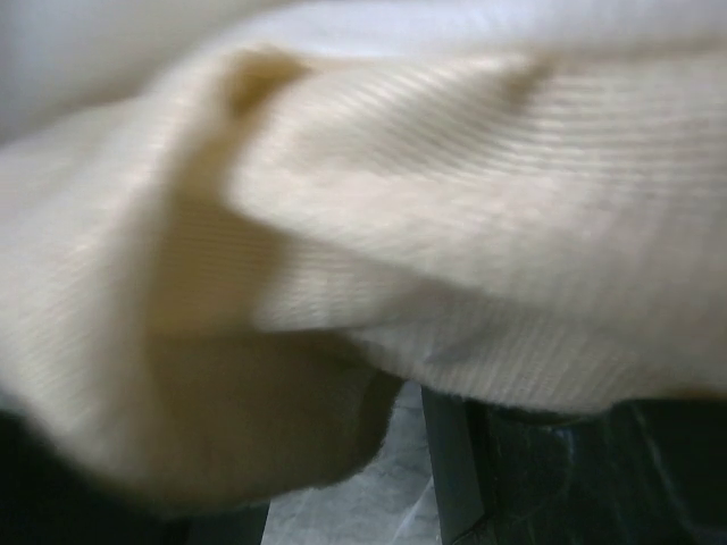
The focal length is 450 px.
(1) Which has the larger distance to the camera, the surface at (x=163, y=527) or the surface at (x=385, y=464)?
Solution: surface at (x=385, y=464)
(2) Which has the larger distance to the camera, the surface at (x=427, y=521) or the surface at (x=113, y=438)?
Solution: surface at (x=427, y=521)
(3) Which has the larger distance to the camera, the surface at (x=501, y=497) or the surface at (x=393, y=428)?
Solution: surface at (x=393, y=428)
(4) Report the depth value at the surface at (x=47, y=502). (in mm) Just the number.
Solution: 43
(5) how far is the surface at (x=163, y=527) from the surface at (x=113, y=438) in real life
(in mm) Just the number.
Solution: 26
